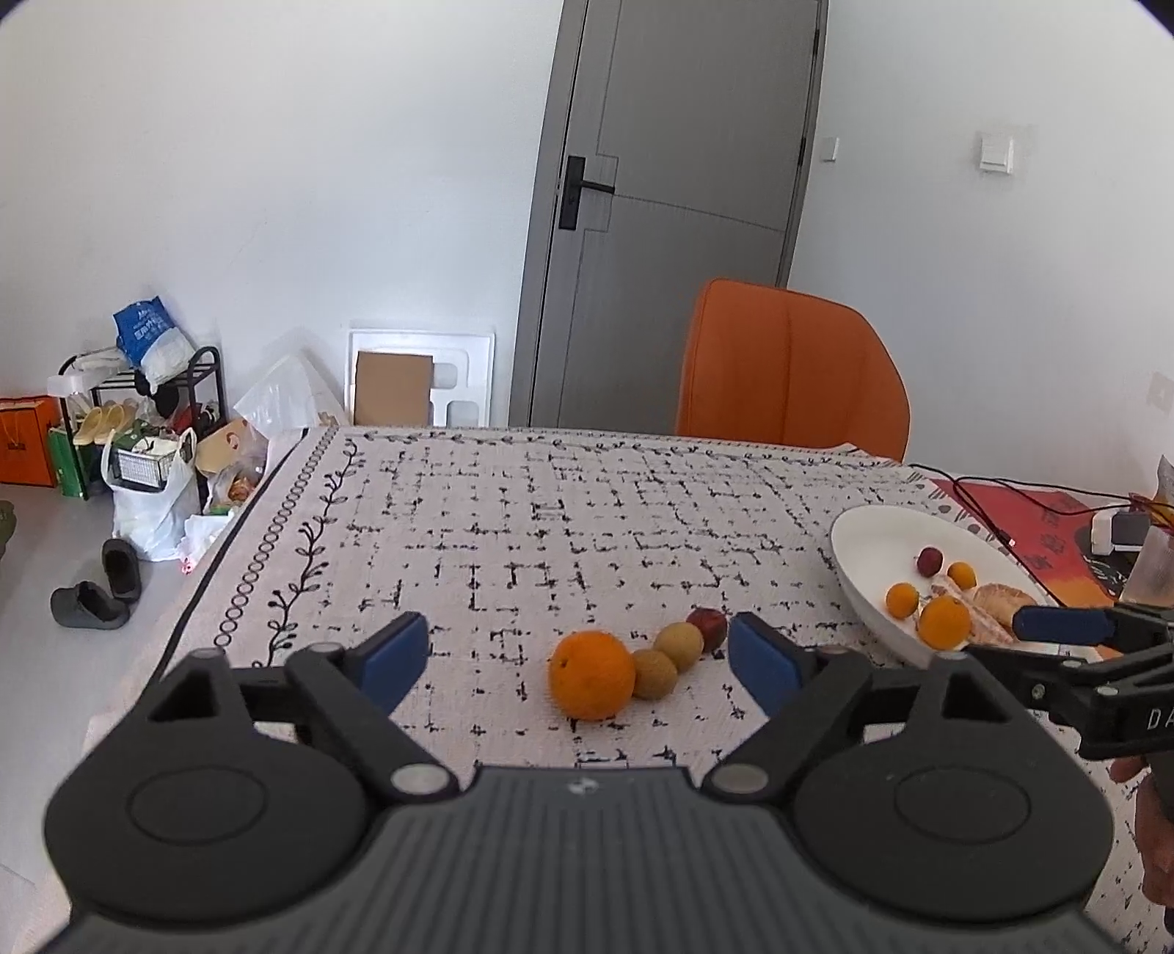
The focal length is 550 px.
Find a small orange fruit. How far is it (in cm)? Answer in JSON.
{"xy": [588, 671], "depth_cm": 23.5}
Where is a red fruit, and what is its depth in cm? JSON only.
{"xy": [711, 621], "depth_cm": 29.6}
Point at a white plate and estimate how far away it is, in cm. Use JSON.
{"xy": [878, 544], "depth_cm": 39.2}
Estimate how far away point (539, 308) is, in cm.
164.0
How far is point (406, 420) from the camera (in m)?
1.673
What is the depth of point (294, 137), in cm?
122.7
